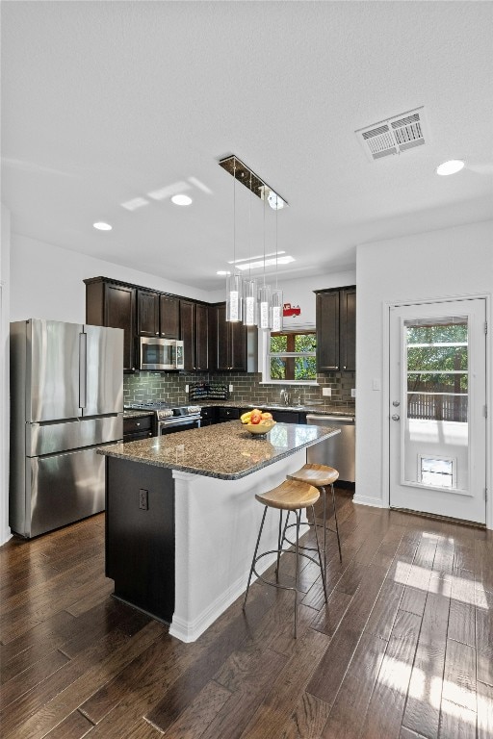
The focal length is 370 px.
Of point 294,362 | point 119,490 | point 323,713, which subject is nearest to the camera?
point 323,713

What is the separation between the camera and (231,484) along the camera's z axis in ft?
7.68

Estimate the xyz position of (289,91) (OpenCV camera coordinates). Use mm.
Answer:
(214, -1388, 1850)

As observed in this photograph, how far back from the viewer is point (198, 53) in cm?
164

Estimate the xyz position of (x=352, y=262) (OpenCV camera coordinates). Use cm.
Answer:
(137, -138, 477)

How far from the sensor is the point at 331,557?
284cm

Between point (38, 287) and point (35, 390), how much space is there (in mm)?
1362

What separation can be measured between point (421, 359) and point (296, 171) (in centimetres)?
225

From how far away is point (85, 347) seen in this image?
11.8ft

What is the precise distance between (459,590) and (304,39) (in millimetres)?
3161

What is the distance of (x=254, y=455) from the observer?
2.18m

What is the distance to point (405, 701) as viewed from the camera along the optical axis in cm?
158

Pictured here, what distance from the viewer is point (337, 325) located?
190 inches

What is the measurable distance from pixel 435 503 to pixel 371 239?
9.12 ft

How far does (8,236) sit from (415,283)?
3.84 metres

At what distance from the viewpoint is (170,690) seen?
1626 millimetres

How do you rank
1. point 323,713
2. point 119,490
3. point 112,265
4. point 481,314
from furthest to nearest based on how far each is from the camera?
point 112,265, point 481,314, point 119,490, point 323,713

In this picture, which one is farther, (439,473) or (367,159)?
(439,473)

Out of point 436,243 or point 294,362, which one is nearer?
point 436,243

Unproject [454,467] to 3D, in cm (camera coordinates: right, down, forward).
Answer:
(202, 95, 358)

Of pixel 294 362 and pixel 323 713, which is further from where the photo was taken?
pixel 294 362

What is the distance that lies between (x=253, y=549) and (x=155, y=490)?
929mm

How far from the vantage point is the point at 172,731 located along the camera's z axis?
1.44 meters
